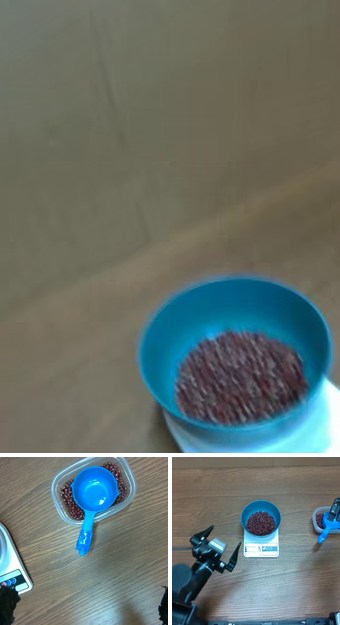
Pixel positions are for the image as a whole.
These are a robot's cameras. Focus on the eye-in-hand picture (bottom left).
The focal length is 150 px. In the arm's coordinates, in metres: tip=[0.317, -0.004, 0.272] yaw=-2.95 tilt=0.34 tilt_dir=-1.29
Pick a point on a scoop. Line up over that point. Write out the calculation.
Scoop: pixel (94, 492)
Spot straight below the gripper: (94, 544)
Error right in the picture ~ -0.001 m
Error up in the picture ~ 0.117 m
Picture right, in the arm's axes = (cos(yaw), sin(yaw)) = (cos(-2.95), sin(-2.95)) = (-0.982, -0.190)
Picture up, in the arm's axes = (-sin(yaw), cos(yaw)) = (0.190, -0.982)
Move = error right * picture right + error up * picture up = -0.001 * (-0.982, -0.190) + 0.117 * (0.190, -0.982) = (0.023, -0.115) m
Goal = tip + move = (0.317, -0.004) + (0.023, -0.115) = (0.340, -0.119) m
Length of the move = sqrt(0.023**2 + (-0.115)**2) = 0.117 m
Already lined up (within 0.02 m)? 0.117 >= 0.02, so no
